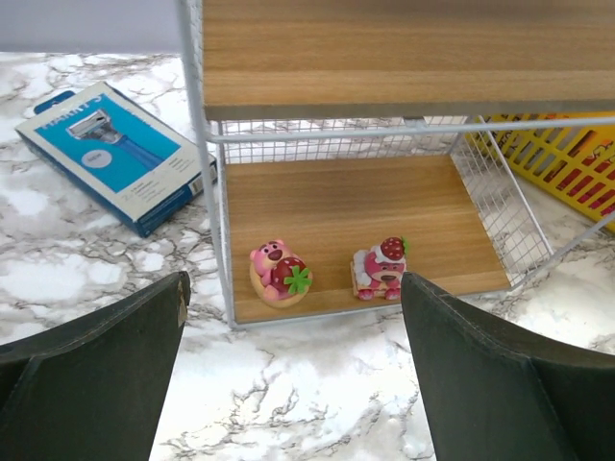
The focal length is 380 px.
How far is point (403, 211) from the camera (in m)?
0.433
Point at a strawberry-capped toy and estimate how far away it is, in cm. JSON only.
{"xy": [281, 278], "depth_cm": 32.0}
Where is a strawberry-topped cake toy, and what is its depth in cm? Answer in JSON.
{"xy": [379, 268], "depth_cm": 33.8}
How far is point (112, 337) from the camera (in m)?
0.093
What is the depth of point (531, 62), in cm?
19.2
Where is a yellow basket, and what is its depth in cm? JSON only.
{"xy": [569, 162], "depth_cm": 43.8}
